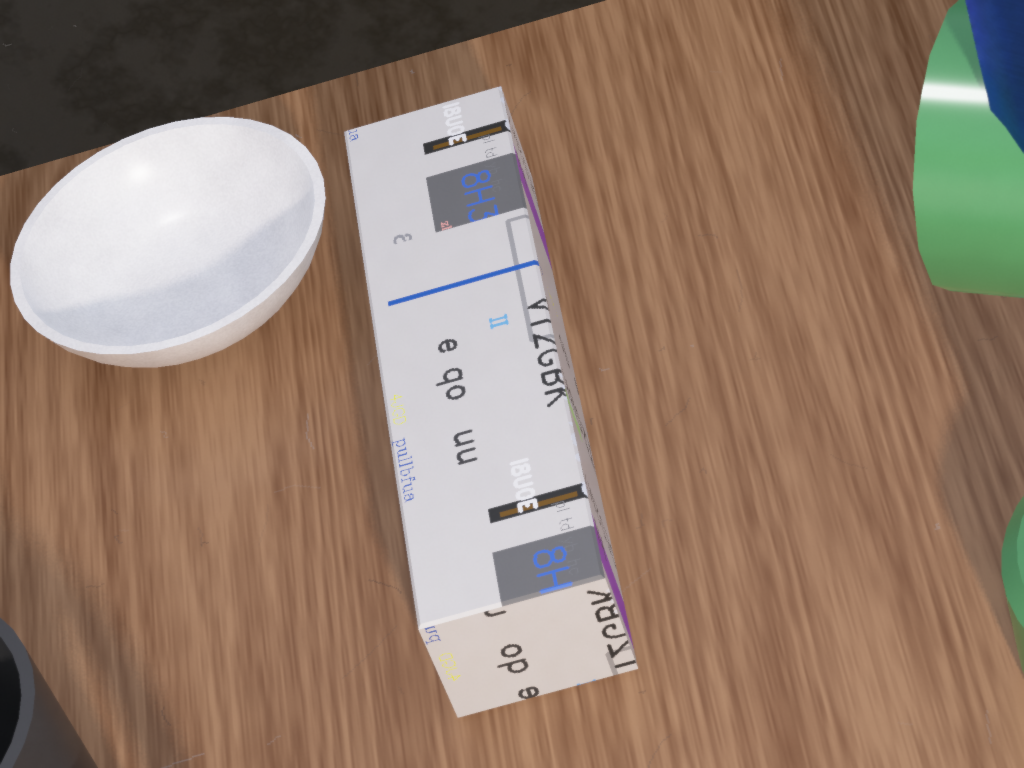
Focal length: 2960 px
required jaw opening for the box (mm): 50
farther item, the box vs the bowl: bowl
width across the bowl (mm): 90
